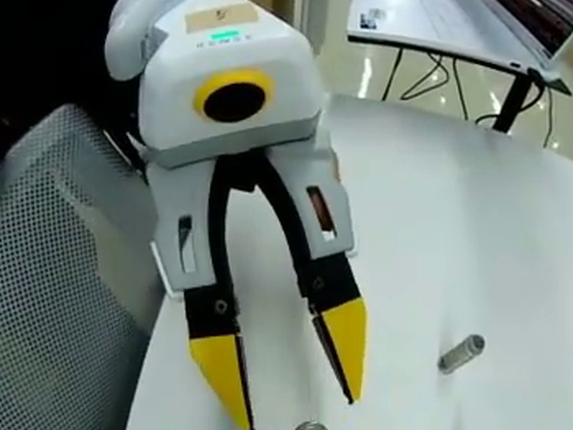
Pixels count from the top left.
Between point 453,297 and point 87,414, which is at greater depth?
Point 453,297
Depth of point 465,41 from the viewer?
34.2 cm
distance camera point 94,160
24.3 cm
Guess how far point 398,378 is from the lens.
23.9 cm
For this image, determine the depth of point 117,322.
25.5 cm
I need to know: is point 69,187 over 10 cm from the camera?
Yes
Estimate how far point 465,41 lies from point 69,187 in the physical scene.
43.0 cm
